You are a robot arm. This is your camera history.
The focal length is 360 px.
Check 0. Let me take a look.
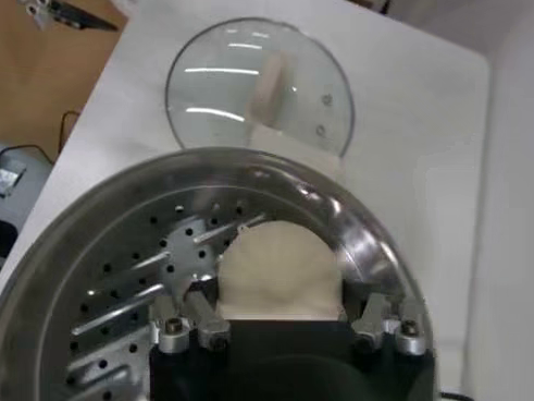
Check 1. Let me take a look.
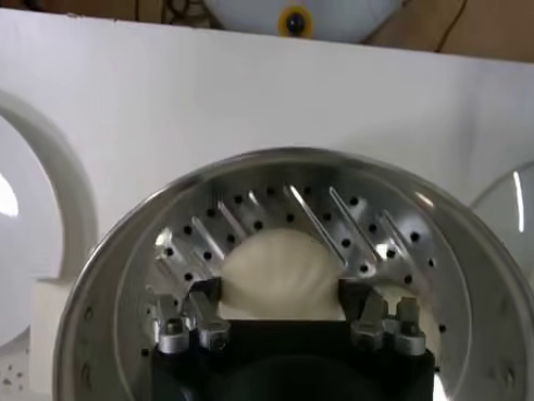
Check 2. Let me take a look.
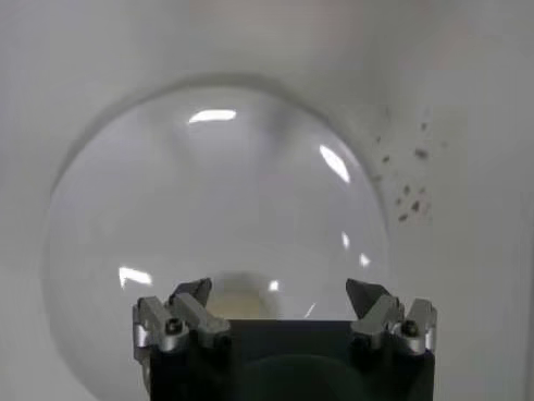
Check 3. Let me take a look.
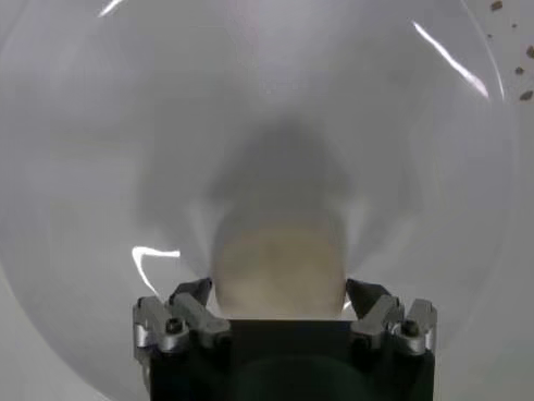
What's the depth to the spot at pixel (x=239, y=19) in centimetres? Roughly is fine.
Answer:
The camera is separated from the spot at pixel (x=239, y=19) by 22 cm.
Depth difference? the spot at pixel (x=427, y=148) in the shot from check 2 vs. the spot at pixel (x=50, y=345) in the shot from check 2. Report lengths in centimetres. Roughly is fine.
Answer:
The depth gap between the spot at pixel (x=50, y=345) in the shot from check 2 and the farther spot at pixel (x=427, y=148) in the shot from check 2 is 6 cm.
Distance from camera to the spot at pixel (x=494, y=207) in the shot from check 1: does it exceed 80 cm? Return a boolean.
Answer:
false
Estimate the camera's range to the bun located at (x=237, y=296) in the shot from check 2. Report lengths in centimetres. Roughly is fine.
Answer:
The image puts the bun located at (x=237, y=296) in the shot from check 2 at a depth of 35 cm.
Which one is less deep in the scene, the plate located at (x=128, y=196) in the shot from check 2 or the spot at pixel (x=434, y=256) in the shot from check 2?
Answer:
In the depth comparison of the plate located at (x=128, y=196) in the shot from check 2 and the spot at pixel (x=434, y=256) in the shot from check 2, the closer one is the plate located at (x=128, y=196) in the shot from check 2.
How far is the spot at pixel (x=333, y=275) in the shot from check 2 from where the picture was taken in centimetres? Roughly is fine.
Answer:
From where the picture was taken, the spot at pixel (x=333, y=275) in the shot from check 2 is about 36 cm away.
